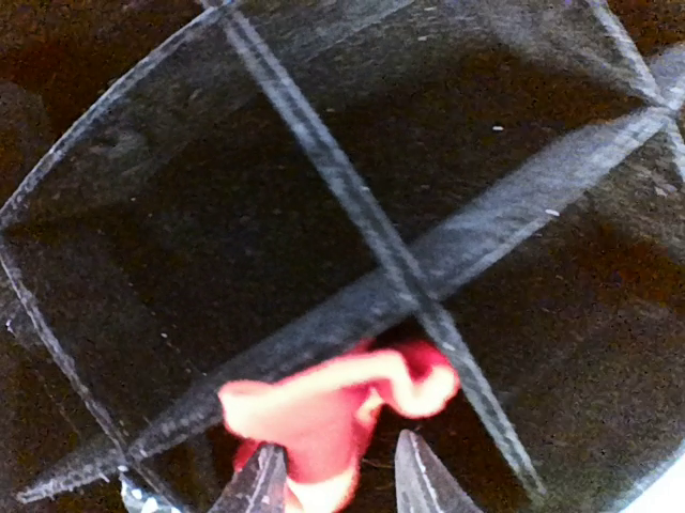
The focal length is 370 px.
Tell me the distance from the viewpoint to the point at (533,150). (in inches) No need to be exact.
Somewhere near 5 inches.
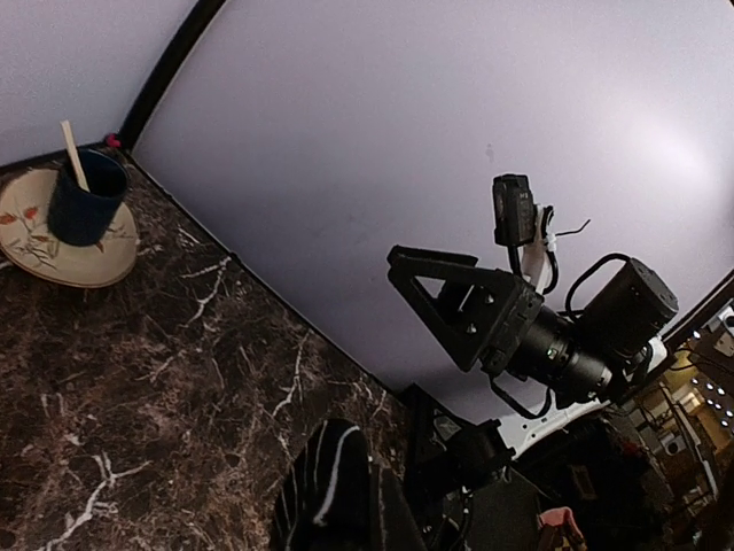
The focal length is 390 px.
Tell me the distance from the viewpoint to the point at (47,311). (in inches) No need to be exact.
Somewhere near 13 inches.
